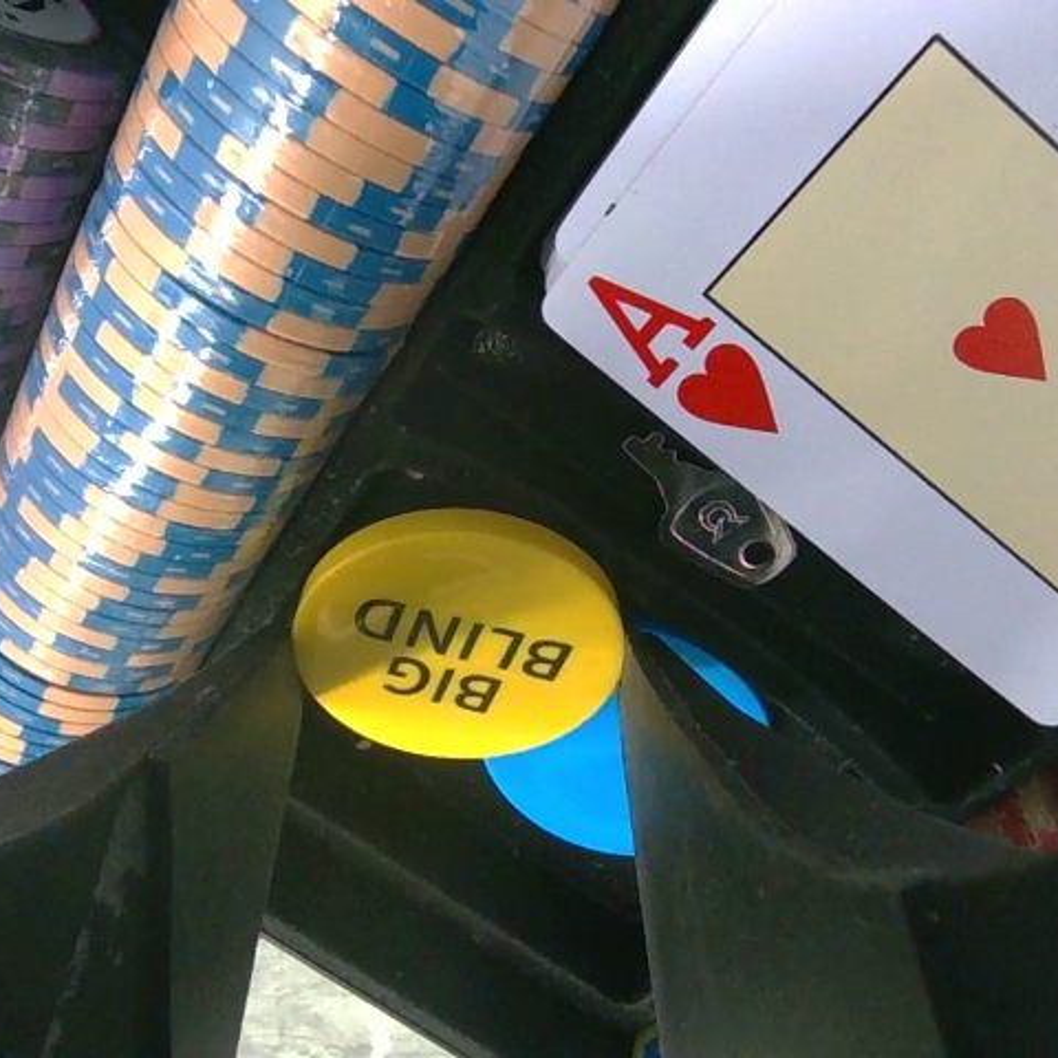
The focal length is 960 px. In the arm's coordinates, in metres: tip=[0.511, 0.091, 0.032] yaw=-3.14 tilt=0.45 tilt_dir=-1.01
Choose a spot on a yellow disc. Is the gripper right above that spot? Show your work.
Yellow disc: at (459, 638)
Spot straight below the gripper: (456, 644)
Error right in the picture ≈ 0.002 m
Error up in the picture ≈ 0.006 m
Picture right, in the arm's axes = (cos(yaw), sin(yaw)) = (cos(-3.14), sin(-3.14)) = (-1.000, -0.002)
Picture up, in the arm's axes = (-sin(yaw), cos(yaw)) = (0.002, -1.000)
Move = error right * picture right + error up * picture up = 0.002 * (-1.000, -0.002) + 0.006 * (0.002, -1.000) = (-0.002, -0.006) m
New position = tip + move = (0.511, 0.091) + (-0.002, -0.006) = (0.509, 0.085) m
Distance to move = sqrt((-0.002)^2 + (-0.006)^2) = 0.006 m
Lined up (within 0.02 m)? 0.006 < 0.02, so yes
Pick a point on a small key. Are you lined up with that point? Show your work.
Small key: at (726, 530)
Spot straight below the gripper: (456, 644)
Error right in the picture ≈ 0.038 m
Error up in the picture ≈ 0.019 m
Picture right, in the arm's axes = (cos(yaw), sin(yaw)) = (cos(-3.14), sin(-3.14)) = (-1.000, -0.002)
Picture up, in the arm's axes = (-sin(yaw), cos(yaw)) = (0.002, -1.000)
Move = error right * picture right + error up * picture up = 0.038 * (-1.000, -0.002) + 0.019 * (0.002, -1.000) = (-0.038, -0.019) m
New position = tip + move = (0.511, 0.091) + (-0.038, -0.019) = (0.473, 0.072) m
Distance to move = sqrt((-0.038)^2 + (-0.019)^2) = 0.042 m
Lined up (within 0.02 m)? 0.042 >= 0.02, so no
